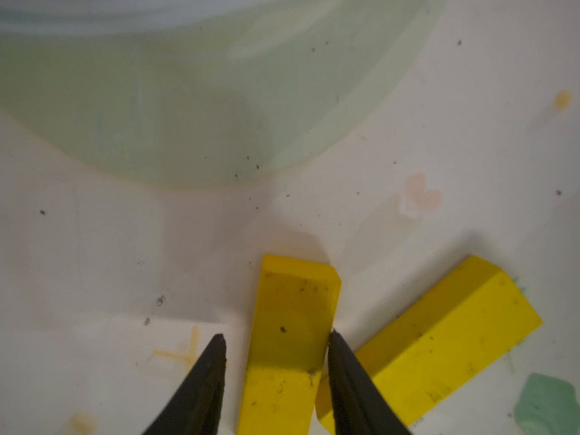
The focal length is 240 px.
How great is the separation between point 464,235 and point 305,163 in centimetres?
7.2

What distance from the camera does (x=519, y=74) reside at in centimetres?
9.3

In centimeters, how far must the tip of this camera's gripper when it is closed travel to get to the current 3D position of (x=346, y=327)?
3.1

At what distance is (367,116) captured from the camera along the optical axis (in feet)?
0.30

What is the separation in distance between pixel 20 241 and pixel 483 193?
0.616 ft

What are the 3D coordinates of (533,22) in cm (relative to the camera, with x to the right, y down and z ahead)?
(8.7, -6.6, 9.0)

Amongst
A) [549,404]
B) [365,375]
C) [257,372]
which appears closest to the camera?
[365,375]

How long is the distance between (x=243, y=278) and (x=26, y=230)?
8.9 centimetres

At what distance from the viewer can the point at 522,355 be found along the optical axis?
11.9 centimetres

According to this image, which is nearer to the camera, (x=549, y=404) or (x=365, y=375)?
(x=365, y=375)

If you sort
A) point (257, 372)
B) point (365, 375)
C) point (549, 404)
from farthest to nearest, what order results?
point (549, 404), point (257, 372), point (365, 375)

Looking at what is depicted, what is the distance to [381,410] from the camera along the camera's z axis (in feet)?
0.21

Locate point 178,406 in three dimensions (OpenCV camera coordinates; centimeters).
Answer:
(-2.9, 4.5, 6.2)

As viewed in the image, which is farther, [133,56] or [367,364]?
[367,364]

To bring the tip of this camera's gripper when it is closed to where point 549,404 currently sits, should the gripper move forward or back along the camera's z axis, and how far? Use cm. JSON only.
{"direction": "forward", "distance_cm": 3.0}

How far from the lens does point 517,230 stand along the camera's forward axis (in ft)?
0.35

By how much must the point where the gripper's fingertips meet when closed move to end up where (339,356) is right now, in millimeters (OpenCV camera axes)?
(21, -5, -15)

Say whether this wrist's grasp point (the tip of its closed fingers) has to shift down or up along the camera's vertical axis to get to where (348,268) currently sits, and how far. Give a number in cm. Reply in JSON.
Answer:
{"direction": "up", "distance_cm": 2.8}

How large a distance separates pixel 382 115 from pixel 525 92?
2.14 inches

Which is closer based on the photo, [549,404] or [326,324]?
[326,324]

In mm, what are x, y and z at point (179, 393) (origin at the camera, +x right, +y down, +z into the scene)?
(-30, 45, 66)

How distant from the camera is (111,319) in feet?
0.34

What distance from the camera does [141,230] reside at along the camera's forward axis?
96 mm

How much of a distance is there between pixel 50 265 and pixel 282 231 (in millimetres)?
97

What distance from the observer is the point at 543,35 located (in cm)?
9.1

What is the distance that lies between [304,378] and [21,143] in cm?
13.7

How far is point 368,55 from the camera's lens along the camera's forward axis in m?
0.09
